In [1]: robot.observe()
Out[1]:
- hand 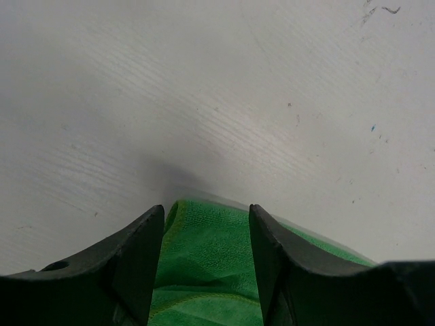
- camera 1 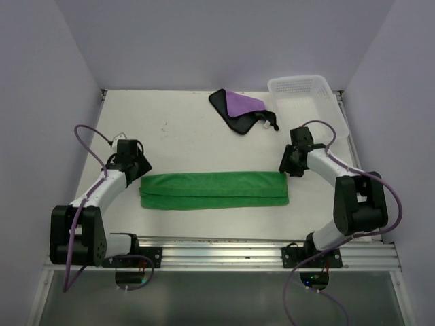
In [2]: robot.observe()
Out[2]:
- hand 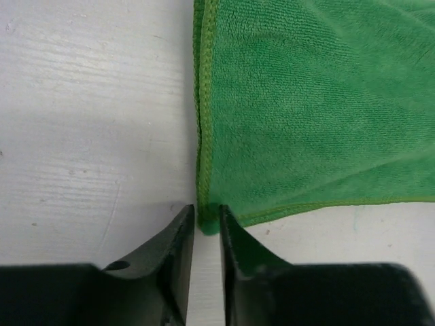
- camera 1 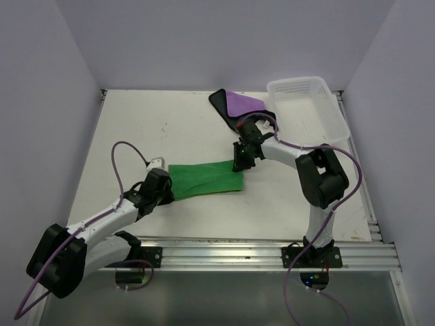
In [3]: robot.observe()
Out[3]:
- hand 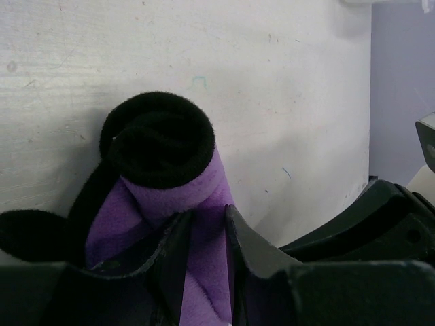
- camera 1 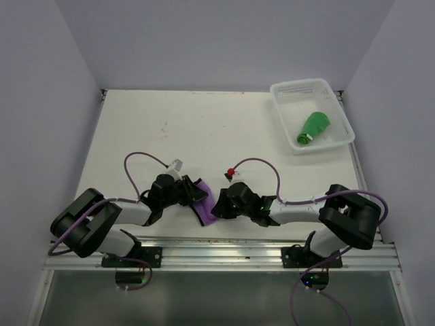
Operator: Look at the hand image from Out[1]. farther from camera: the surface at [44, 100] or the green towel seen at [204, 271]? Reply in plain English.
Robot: The green towel seen at [204, 271] lies farther out.
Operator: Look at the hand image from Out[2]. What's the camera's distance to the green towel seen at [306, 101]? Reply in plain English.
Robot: About 15.5 centimetres.
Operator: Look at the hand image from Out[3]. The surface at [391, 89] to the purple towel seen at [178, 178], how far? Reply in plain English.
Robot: ~68.4 centimetres
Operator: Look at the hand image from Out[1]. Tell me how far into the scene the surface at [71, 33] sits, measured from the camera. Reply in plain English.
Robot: About 16.0 centimetres.
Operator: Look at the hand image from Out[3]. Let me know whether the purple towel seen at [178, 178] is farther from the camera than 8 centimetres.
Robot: yes
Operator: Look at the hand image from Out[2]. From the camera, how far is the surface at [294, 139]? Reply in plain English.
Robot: 15.6 centimetres or so.
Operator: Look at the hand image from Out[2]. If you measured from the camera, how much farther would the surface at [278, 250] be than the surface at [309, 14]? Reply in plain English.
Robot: 3.6 centimetres, approximately.
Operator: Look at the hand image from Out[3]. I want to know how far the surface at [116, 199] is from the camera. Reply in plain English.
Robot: Somewhere near 11.6 centimetres.
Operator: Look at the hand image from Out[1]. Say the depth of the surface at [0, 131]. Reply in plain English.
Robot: About 16.0 centimetres from the camera.
